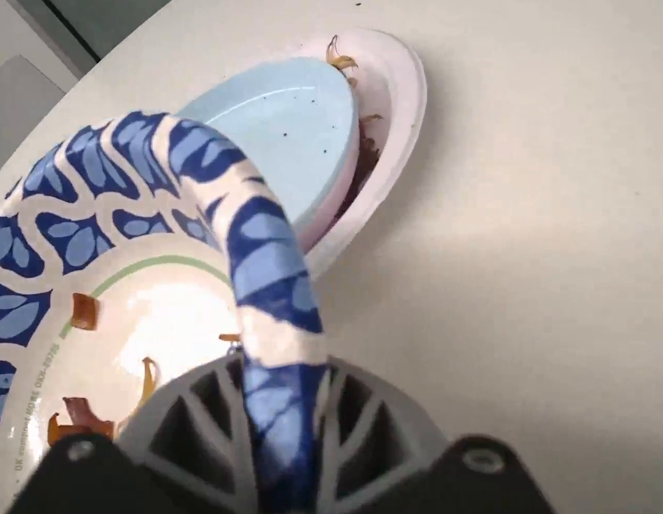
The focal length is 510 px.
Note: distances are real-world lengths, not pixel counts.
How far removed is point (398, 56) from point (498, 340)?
17.2 centimetres

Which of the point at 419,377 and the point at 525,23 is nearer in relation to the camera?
the point at 419,377

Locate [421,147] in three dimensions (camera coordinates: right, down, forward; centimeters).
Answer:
(4.7, -5.6, 25.9)

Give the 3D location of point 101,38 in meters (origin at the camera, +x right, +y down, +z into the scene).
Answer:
(-0.605, -0.578, 1.226)

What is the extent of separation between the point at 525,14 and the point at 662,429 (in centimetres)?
24.1

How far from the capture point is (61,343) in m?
0.202

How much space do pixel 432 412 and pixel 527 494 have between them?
4.04 inches

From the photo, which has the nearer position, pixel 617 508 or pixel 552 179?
pixel 617 508

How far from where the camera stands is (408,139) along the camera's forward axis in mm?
228

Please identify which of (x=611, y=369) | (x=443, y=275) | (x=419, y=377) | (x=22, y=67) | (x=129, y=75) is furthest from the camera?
(x=22, y=67)

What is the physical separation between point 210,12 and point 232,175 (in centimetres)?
57.2

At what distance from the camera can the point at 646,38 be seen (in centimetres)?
22.9

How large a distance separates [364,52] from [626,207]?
18.5 centimetres

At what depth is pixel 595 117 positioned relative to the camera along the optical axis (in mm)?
217

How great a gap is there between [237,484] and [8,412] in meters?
0.168

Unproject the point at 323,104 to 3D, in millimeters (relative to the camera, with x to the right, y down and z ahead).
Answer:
(-3, -89, 291)

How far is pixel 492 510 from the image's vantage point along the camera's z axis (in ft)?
0.231

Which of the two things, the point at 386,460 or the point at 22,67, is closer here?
the point at 386,460

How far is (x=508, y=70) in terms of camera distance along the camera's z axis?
0.263 meters

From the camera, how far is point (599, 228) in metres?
0.186

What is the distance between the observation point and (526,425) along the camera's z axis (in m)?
0.159

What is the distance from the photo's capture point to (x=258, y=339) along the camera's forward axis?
101 mm

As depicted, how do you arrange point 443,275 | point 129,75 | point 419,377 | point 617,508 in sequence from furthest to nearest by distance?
1. point 129,75
2. point 443,275
3. point 419,377
4. point 617,508
